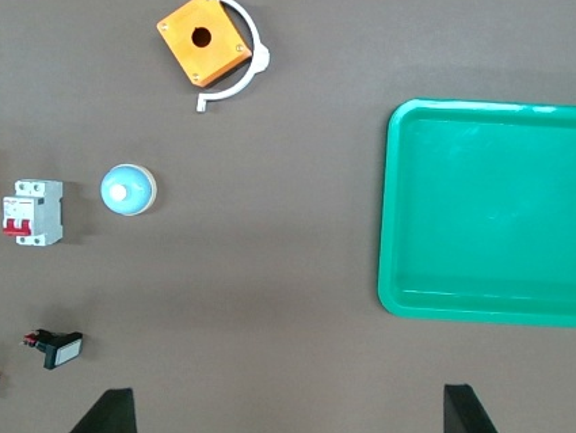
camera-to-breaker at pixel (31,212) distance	62.3 cm
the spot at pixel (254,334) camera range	68.9 cm
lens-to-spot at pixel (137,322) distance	70.3 cm
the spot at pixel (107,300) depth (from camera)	70.2 cm
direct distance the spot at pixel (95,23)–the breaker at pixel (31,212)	23.9 cm
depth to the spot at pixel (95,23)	64.8 cm
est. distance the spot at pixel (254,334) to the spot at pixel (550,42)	51.3 cm
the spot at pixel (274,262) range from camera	67.1 cm
